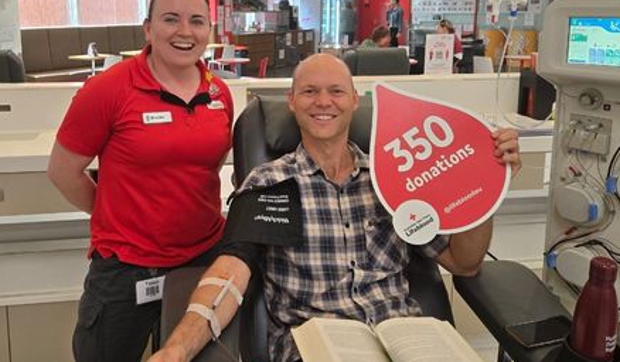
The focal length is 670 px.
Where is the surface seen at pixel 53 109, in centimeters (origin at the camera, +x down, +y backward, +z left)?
(-31, -290, 113)

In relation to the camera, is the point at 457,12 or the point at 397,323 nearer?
the point at 397,323

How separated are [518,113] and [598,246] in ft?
6.12

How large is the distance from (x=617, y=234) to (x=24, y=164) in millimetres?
1916

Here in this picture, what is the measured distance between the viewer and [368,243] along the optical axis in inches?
68.0

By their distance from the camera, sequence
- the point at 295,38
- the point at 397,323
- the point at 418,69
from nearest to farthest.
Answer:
the point at 397,323
the point at 418,69
the point at 295,38

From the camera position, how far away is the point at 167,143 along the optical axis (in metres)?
1.59

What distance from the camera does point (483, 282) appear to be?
173cm

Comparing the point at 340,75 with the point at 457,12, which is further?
the point at 457,12

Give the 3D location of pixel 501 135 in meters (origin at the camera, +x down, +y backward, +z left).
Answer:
(-0.11, -1.64, -0.46)

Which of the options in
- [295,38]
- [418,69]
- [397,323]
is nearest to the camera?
[397,323]

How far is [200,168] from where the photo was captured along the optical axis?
1.68 meters

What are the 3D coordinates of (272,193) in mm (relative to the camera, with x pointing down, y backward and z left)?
(30, -1686, 94)

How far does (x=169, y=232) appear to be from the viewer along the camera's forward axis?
5.52 feet

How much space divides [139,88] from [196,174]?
25cm

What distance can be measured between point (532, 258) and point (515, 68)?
5.36 ft

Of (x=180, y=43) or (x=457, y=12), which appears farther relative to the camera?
(x=457, y=12)

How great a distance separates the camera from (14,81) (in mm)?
3964

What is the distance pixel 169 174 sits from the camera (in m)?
1.63

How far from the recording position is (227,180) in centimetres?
271

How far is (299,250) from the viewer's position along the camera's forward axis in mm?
1671

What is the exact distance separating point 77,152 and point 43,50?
8.16 m

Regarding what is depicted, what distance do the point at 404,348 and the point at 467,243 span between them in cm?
39
